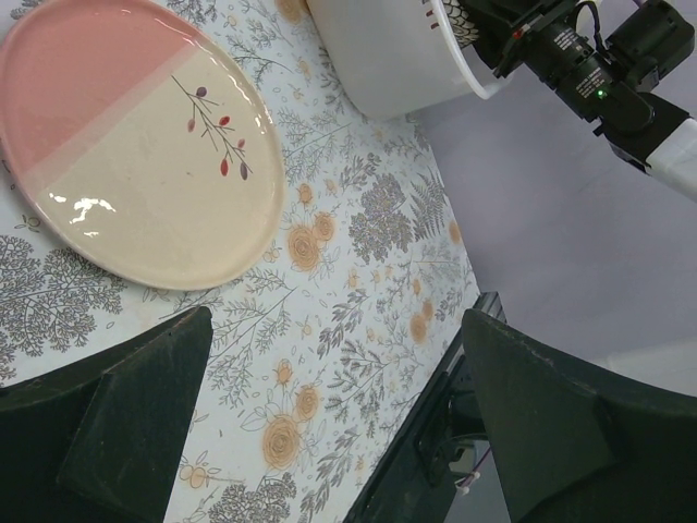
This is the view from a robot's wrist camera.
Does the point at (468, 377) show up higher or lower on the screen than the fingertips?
Lower
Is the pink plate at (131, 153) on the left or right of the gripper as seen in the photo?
Left
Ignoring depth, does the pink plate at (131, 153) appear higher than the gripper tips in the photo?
Yes
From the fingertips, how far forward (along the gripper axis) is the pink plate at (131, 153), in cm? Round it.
16 cm
